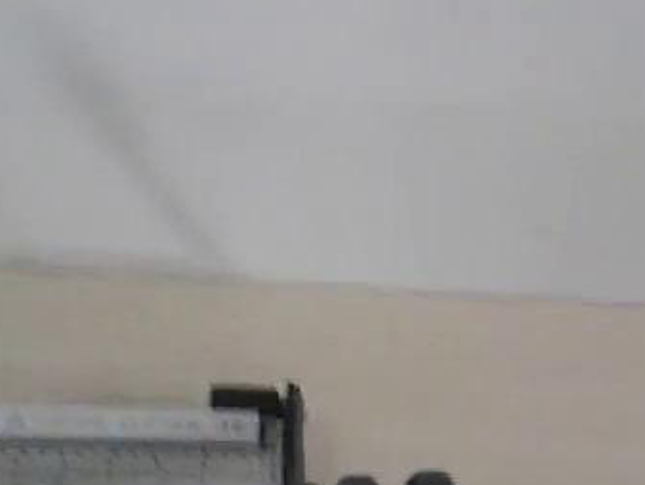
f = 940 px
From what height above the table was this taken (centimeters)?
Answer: 51.0 cm.
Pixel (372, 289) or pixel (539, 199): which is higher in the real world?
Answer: Pixel (539, 199).
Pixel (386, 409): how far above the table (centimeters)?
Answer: 0.0 cm.
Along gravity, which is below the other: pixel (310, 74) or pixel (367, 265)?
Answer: Pixel (367, 265).
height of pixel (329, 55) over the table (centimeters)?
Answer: 19.7 cm.
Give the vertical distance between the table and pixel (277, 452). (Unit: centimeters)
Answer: 3.6 cm.
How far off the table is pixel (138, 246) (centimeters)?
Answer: 2.6 cm.
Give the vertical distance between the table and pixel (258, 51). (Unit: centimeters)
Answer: 19.6 cm.
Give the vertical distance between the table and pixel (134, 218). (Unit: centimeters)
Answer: 5.5 cm.
